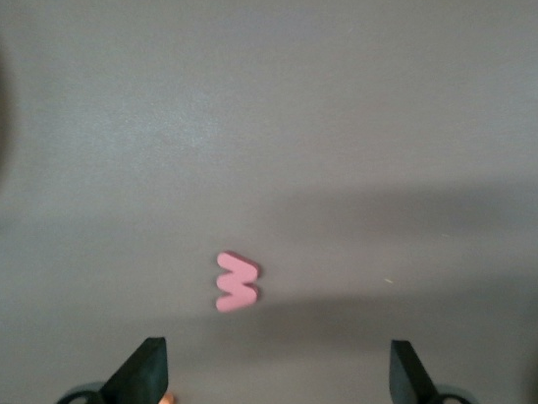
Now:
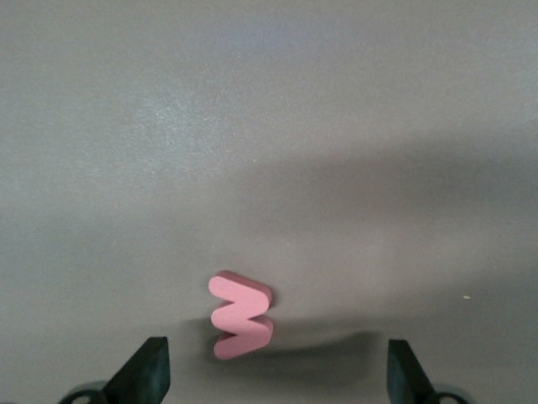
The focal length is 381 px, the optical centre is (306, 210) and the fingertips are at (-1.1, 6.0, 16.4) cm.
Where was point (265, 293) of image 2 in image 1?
[256, 267]
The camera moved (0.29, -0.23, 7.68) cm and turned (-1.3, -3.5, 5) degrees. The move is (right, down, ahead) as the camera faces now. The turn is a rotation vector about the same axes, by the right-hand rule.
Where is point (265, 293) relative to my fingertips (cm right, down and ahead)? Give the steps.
Same point in image 1: (256, 267)
Lens distortion: small
With the camera's turn undone = (256, 267) rotated by (1.3, 3.5, -5) degrees = (284, 261)
Shift in y = 261 - 293 = -32 px
Pixels from centre = 261 - 210 = 51 px
Depth = (focal length · move down - pixels from centre · move ahead) / shift = (381 · (-0.23) - 51 · 7.68) / (-32) = (-87.63 - 391.68) / (-32) = -479.31 / (-32) = 15.0 cm
Right of the camera = (x - centre x) · depth / focal length = (265 - 306) · 15.0 / 381 = -1.6 cm
Down from the camera = (y - centre y) · depth / focal length = (293 - 210) · 15.0 / 381 = 3.3 cm
Offset = (right, down, depth) - fingertips = (-1.6, 3.3, 15.0) - (-1.1, 6.0, 16.4) = (-0.5, -2.7, -1.4) cm
Between the fingers? no
